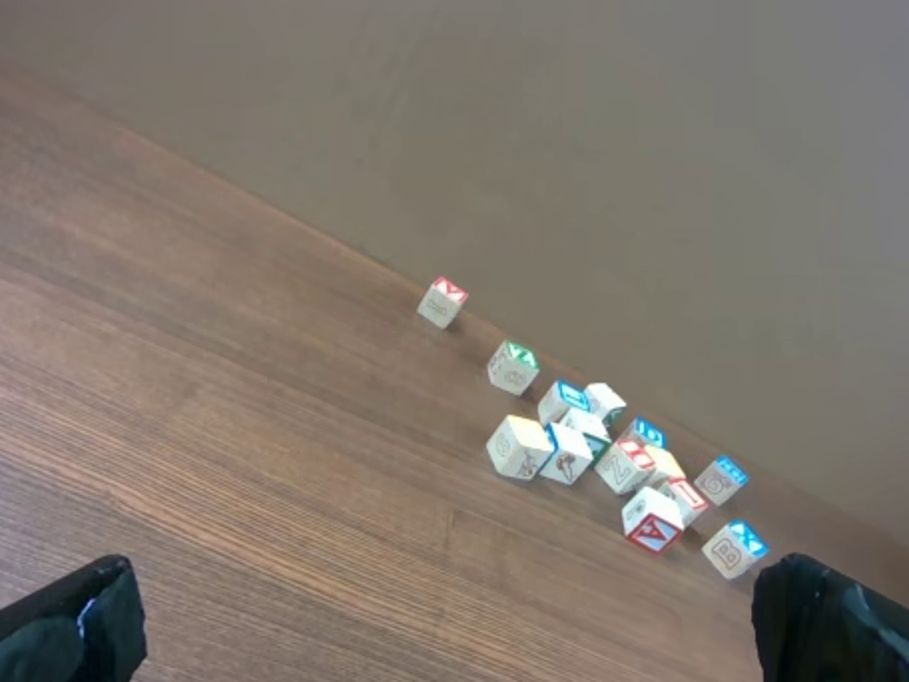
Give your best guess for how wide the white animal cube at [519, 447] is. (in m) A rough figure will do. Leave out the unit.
0.04

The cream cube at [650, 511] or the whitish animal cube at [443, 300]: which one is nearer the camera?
cream cube

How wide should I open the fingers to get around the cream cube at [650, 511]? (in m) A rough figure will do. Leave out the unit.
0.04

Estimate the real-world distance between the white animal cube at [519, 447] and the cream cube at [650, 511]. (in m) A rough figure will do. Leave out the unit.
0.10

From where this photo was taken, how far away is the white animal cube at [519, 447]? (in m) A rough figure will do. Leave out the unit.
0.44

